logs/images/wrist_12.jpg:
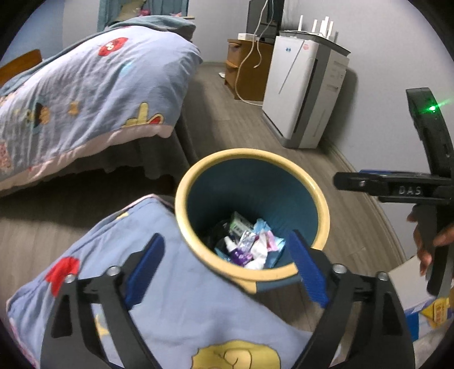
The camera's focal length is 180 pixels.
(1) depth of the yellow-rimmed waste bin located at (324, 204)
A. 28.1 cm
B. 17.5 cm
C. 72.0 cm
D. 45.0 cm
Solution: A.
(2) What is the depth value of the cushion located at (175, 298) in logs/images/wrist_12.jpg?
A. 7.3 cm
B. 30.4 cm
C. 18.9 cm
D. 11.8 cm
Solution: C.
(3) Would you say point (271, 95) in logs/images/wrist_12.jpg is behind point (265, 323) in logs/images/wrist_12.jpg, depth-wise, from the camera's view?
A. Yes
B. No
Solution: A.
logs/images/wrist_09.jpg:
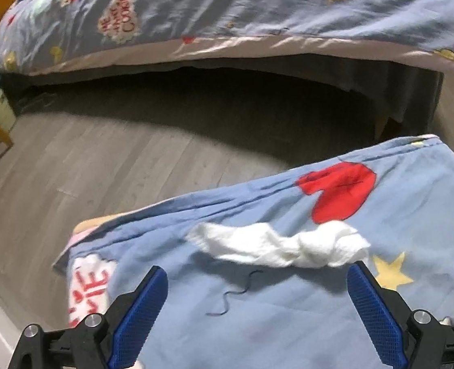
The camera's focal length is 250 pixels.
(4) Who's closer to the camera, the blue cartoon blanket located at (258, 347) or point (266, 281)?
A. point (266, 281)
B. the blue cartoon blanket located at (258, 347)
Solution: B.
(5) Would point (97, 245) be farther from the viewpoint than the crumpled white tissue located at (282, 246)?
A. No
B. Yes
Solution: B.
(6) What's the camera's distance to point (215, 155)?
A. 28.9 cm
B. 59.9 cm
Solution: B.
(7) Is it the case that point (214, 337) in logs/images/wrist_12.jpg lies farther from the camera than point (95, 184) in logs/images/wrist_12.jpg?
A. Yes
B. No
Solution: B.
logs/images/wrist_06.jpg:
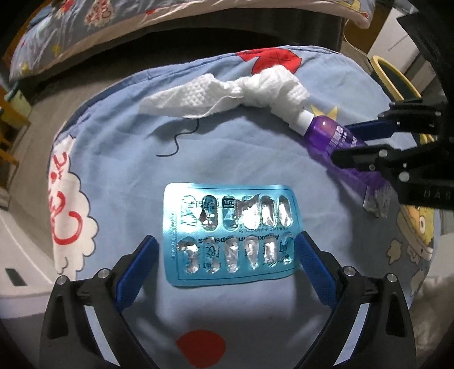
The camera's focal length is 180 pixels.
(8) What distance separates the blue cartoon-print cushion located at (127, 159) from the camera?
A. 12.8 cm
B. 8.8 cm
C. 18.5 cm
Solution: A.
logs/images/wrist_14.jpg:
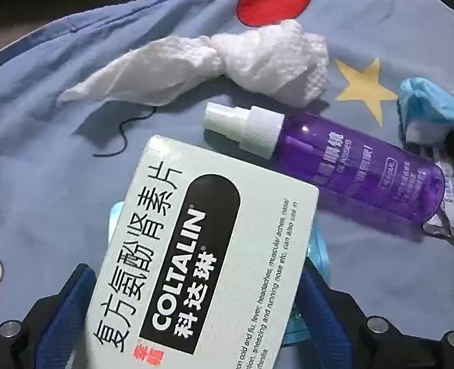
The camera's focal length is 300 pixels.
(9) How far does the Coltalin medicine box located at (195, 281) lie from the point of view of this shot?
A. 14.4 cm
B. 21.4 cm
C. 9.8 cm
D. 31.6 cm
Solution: C.
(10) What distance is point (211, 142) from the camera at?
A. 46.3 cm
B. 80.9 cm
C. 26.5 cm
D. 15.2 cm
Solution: D.
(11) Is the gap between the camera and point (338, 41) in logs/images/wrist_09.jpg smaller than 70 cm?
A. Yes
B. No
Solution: A.
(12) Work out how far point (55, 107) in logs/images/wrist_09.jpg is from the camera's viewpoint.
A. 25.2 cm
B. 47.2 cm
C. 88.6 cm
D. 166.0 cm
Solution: C.
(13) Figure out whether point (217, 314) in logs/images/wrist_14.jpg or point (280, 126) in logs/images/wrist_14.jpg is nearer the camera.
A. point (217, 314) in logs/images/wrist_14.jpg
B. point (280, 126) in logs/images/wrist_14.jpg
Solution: A.
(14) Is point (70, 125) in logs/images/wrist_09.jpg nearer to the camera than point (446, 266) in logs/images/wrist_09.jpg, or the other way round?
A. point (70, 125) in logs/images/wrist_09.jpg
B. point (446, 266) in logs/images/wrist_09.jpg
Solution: B.
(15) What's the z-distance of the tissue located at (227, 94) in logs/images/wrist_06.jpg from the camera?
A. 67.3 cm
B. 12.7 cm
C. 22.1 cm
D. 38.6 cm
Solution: B.
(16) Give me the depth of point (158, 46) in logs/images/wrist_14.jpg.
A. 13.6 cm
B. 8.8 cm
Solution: A.
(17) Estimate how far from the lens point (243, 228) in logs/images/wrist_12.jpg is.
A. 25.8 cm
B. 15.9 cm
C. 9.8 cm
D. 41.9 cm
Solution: D.
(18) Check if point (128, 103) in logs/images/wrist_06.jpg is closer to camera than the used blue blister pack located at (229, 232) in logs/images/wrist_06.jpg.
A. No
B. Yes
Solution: A.
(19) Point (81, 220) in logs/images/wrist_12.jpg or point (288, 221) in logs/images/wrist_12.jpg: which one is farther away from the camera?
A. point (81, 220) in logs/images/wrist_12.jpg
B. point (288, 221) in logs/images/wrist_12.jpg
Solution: A.
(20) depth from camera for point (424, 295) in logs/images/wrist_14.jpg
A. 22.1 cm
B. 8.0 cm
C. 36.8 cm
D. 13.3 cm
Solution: D.
